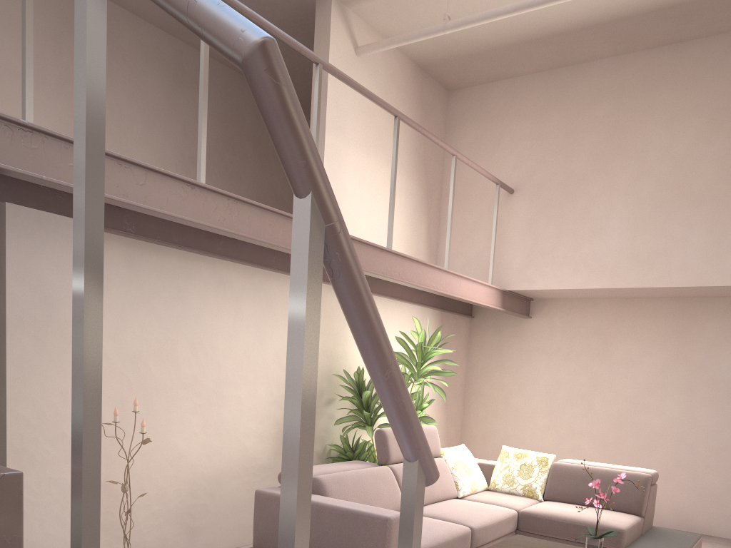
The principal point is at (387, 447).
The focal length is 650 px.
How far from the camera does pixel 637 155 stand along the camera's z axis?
18.7ft

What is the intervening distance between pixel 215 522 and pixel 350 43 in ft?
13.2

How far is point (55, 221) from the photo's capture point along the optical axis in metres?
3.22

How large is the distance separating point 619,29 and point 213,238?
3.83 metres

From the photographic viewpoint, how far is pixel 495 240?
614 cm

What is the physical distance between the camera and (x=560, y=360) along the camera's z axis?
22.5ft

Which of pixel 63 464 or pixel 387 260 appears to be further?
pixel 387 260

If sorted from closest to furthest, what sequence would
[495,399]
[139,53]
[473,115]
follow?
[139,53] < [473,115] < [495,399]

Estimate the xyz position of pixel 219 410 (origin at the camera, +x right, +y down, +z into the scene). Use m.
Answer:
(-1.16, -0.25, 4.48)

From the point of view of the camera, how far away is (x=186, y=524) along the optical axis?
171 inches

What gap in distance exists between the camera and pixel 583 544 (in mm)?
4646

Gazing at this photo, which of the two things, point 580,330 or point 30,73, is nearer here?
point 30,73

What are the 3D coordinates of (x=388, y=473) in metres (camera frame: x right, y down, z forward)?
(0.01, 0.18, 4.50)

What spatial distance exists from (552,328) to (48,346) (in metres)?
5.08

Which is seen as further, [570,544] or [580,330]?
[580,330]

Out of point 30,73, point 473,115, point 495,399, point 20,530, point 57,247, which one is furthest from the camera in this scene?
point 495,399

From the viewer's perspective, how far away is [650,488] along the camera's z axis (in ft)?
16.6

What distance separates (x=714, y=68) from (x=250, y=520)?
524 centimetres

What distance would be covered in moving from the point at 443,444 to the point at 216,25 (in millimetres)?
6557

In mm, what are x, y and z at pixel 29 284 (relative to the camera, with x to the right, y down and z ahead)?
(-1743, -792, 3152)

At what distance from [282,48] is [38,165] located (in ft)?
13.9

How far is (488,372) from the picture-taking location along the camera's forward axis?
7.34 m

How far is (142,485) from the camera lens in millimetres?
4030
